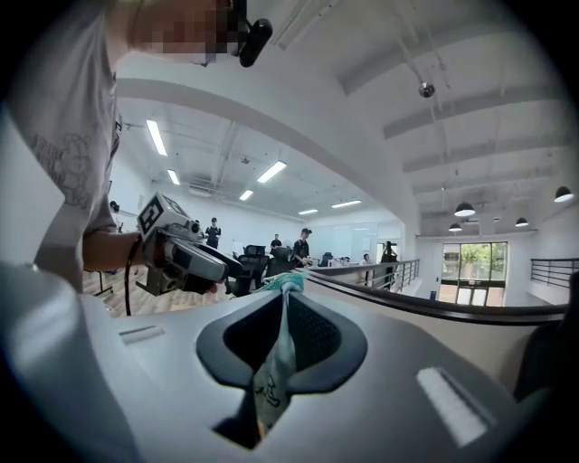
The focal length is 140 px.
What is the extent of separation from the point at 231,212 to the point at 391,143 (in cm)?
604.3

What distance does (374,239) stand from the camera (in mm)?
4519

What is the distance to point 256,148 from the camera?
333.9 cm

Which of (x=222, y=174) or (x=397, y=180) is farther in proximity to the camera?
(x=222, y=174)

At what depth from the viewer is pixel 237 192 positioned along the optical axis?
18.424 ft

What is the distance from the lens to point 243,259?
5.981ft

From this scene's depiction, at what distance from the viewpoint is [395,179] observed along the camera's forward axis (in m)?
2.730

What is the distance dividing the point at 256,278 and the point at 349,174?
77.10 inches

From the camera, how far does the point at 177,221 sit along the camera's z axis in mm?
188

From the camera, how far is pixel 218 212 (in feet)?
17.945

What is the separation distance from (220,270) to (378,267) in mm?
2519

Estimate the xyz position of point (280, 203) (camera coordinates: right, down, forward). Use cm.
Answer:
(-40.1, -111.2, 625.6)

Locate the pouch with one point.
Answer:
(274, 367)

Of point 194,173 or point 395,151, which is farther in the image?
point 194,173

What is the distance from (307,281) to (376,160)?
2.418m

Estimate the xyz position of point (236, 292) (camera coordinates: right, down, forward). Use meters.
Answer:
(-0.725, 0.915, 1.730)

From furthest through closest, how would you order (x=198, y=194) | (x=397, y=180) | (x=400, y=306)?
(x=198, y=194) → (x=397, y=180) → (x=400, y=306)

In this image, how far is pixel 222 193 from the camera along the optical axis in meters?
5.502
